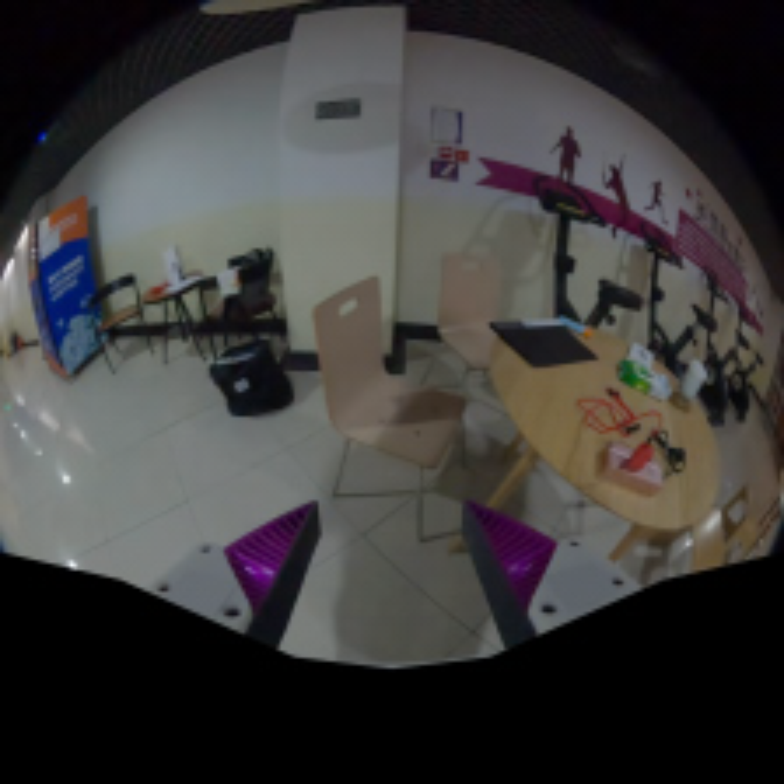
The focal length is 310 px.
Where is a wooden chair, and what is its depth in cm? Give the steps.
Location: (376, 362)
Endpoints: (332, 417), (464, 402)
Apparent span = √((464 - 332)² + (417 - 402)²) = 133 px
Physical span ≈ 52.2 cm
Depth = focal length · physical span / apparent span = 310 · 52.2 / 133 = 121.7 cm
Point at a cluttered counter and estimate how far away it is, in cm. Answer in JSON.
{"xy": [561, 393], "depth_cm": 68.0}
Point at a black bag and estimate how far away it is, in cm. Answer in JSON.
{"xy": [250, 379], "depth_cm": 151.8}
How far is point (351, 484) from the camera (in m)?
1.36
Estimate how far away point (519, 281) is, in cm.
215.7
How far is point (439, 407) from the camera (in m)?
1.17
